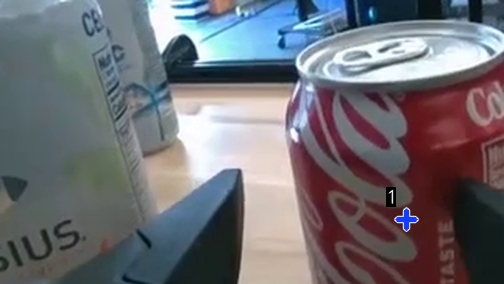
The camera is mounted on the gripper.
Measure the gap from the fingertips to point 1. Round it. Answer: ~1 cm
